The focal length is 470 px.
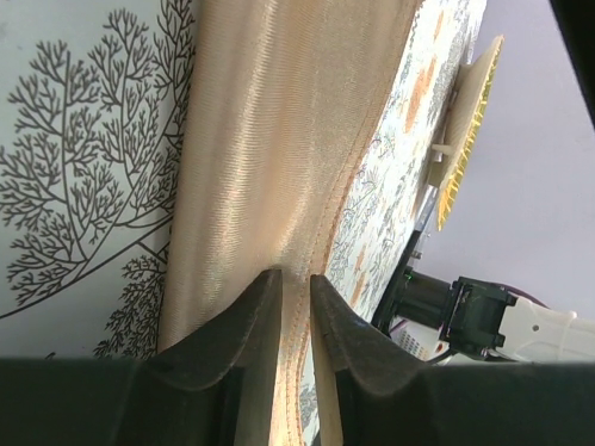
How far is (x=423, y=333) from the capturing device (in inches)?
23.11

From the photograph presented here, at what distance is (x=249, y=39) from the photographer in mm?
93

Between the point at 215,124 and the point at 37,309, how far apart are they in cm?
4.6

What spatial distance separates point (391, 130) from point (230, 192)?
0.203 m

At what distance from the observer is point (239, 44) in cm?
9.1

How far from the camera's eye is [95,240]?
0.080 m

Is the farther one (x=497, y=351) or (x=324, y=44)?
(x=497, y=351)

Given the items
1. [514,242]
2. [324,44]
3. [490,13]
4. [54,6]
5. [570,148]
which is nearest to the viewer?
[54,6]

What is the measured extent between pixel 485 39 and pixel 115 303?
27.09 inches

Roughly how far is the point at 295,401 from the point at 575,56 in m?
0.143

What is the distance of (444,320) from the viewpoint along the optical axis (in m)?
0.558

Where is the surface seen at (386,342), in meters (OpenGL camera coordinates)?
(0.017, -0.023, -0.089)

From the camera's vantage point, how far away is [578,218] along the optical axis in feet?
2.346

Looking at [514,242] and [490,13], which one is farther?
[514,242]

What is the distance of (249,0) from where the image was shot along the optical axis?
0.294 feet

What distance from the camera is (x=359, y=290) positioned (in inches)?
13.88

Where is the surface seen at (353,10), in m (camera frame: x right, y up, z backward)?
(0.016, 0.060, -0.131)

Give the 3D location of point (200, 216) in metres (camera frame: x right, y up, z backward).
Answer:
(-0.020, 0.001, -0.097)

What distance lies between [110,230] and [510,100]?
70.5 centimetres

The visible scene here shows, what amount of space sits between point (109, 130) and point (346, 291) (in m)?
0.242

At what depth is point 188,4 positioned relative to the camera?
0.274 ft

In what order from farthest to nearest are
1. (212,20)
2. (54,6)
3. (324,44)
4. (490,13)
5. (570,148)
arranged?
(570,148), (490,13), (324,44), (212,20), (54,6)
